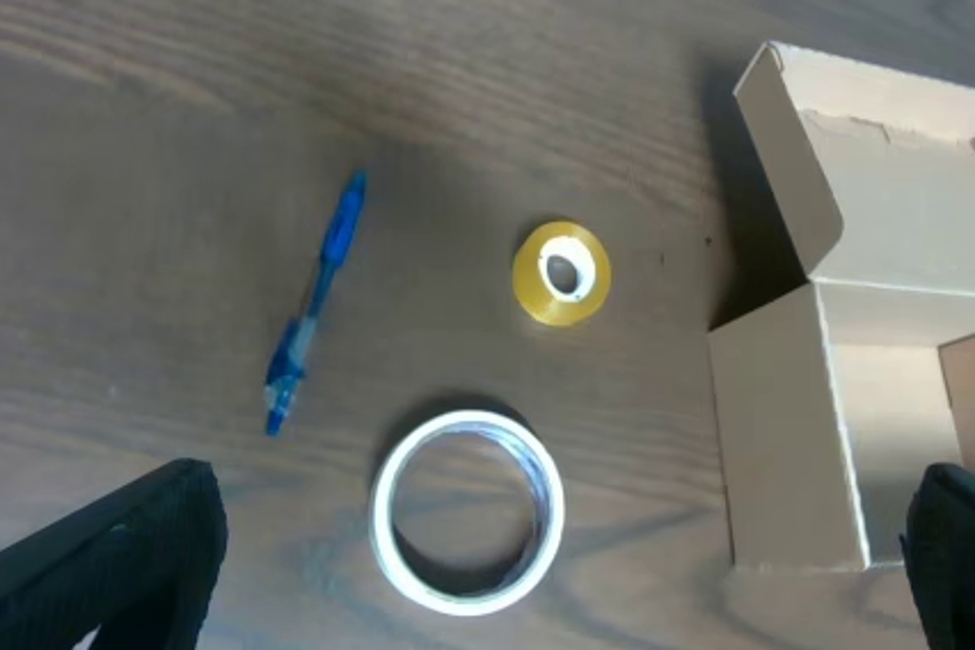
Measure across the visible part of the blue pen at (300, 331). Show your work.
Real span ≈ 14.1 cm
Edge pixels: (265, 431), (357, 170)
Apparent span = √((357 − 265)² + (431 − 170)²) = 277 px
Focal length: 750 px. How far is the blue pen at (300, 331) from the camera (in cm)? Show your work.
Distance from the camera = focal length × real span / apparent span = 750 × 14.1 / 277 = 38.2 cm
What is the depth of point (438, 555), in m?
0.354
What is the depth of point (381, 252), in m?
0.398
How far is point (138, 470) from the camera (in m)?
0.323
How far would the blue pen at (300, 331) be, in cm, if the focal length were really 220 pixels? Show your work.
Distance from the camera = focal length × real span / apparent span = 220 × 14.1 / 277 = 11.2 cm
